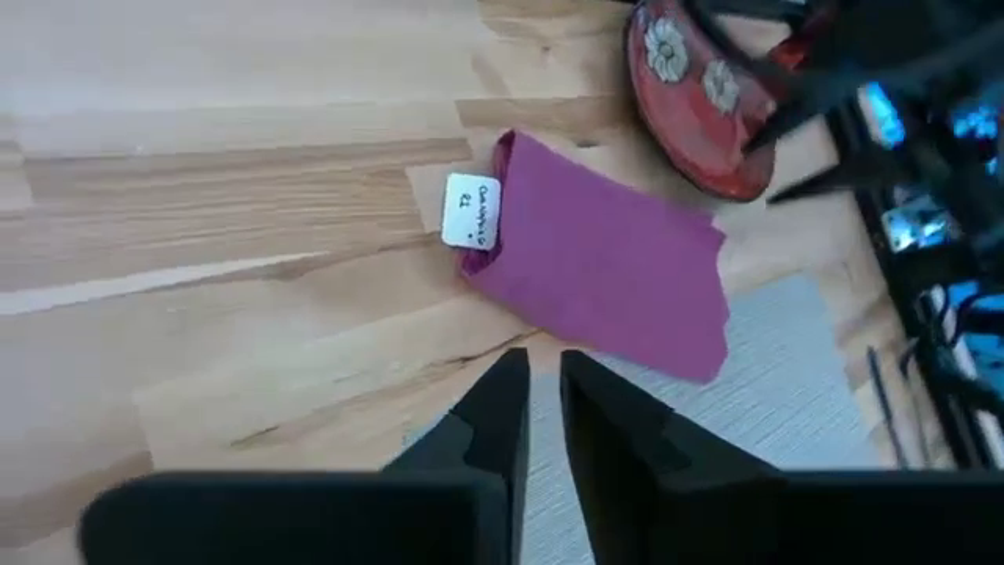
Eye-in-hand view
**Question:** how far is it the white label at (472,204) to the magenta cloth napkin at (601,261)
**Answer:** 0.113 metres.

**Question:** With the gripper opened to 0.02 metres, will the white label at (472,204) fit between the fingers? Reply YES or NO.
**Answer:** NO.

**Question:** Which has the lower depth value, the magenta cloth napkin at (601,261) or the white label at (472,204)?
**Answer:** The white label.

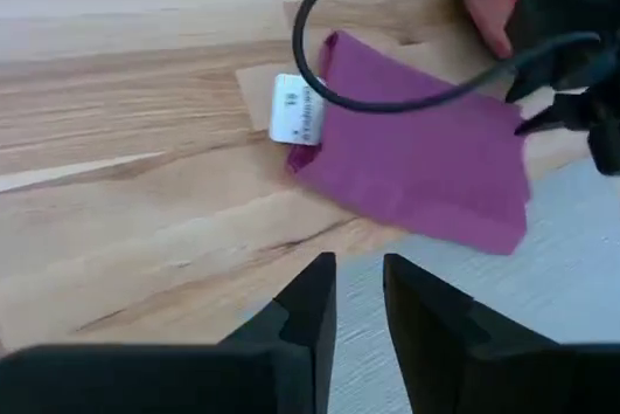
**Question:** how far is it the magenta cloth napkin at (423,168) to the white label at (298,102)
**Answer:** 0.122 metres.

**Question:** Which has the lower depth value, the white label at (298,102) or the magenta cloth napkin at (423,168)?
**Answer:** The white label.

